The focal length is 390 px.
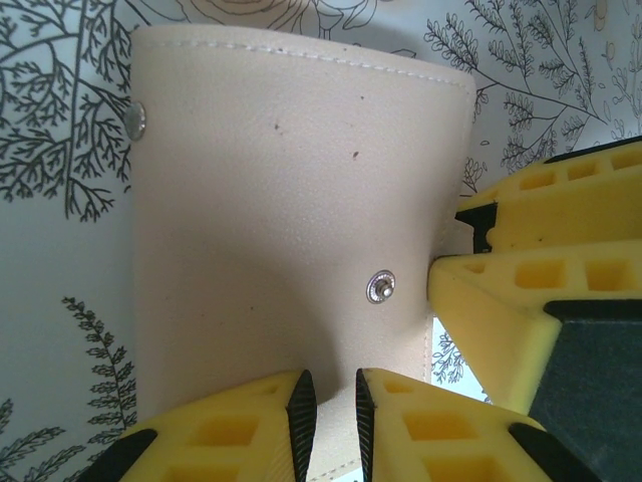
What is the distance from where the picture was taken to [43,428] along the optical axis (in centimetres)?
7.7

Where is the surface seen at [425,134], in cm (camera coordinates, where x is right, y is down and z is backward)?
(2.3, -2.5, -8.9)

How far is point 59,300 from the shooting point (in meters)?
0.075

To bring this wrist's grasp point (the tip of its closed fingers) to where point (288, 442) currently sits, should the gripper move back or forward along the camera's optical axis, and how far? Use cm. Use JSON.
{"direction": "back", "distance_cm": 3.3}

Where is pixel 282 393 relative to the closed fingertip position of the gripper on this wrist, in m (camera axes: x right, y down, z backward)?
(-0.010, -0.005, 0.018)

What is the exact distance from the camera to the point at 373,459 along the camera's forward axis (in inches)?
2.55

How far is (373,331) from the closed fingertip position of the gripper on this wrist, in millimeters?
16

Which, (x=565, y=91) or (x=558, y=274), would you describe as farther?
(x=565, y=91)

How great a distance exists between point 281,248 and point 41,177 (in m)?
0.046

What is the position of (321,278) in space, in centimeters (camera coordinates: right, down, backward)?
(-0.1, 0.8, -8.6)

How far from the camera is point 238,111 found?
6.9cm

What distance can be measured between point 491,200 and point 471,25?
57mm

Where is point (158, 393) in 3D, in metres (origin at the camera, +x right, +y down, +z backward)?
(-0.034, 0.031, -0.079)

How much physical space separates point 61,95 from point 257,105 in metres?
0.036

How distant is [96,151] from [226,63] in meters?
0.031

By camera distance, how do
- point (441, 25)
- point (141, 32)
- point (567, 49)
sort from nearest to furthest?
point (141, 32) < point (441, 25) < point (567, 49)

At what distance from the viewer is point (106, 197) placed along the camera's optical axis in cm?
7.7

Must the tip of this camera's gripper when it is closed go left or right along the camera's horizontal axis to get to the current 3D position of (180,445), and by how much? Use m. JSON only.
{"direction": "left", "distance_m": 0.024}

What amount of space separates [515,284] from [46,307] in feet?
0.312

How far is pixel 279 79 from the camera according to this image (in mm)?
70

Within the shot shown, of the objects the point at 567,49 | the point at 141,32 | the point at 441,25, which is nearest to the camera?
the point at 141,32

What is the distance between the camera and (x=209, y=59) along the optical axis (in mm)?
65

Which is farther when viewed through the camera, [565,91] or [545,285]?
[565,91]

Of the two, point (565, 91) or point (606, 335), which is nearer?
point (606, 335)

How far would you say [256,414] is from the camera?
68 mm

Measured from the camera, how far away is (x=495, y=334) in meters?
0.084
